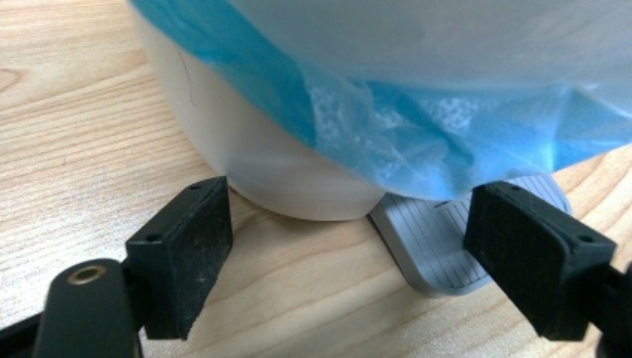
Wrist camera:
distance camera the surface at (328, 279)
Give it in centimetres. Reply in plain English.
In this image, the depth of the surface at (328, 279) is roughly 10.2 cm.
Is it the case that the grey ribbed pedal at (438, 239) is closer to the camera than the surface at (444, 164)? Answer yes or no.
no
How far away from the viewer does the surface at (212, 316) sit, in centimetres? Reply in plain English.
The estimated depth of the surface at (212, 316) from the camera is 9.1 cm.
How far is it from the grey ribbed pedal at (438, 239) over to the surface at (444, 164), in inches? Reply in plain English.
A straight line from the grey ribbed pedal at (438, 239) to the surface at (444, 164) would be 2.4 in long.
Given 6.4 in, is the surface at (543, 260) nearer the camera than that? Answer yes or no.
yes
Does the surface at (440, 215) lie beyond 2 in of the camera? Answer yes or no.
yes
